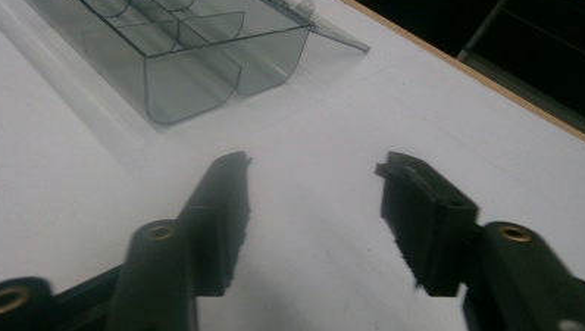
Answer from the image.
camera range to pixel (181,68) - 6.1 inches
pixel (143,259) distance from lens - 2.4 inches
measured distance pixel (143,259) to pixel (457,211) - 2.6 inches
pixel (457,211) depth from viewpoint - 2.8 inches
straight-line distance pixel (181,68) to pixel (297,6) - 9.8 inches
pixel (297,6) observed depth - 14.1 inches
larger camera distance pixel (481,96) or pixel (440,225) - Pixel (481,96)
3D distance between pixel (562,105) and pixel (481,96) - 55.4 inches
